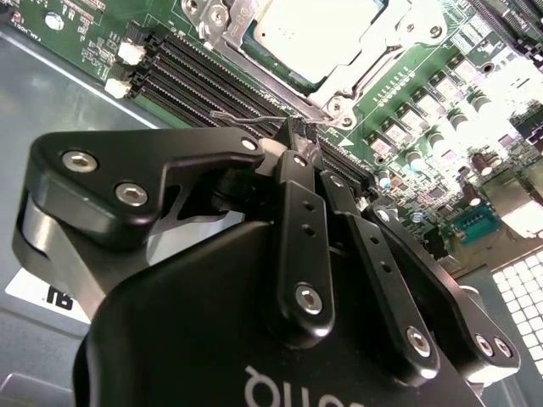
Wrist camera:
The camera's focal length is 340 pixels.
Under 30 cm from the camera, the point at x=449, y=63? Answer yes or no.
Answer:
Yes.
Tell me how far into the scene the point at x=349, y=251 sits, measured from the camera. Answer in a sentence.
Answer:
It's roughly 10.0 cm from the lens.
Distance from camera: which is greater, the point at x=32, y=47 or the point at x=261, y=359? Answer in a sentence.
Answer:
The point at x=32, y=47 lies farther out.
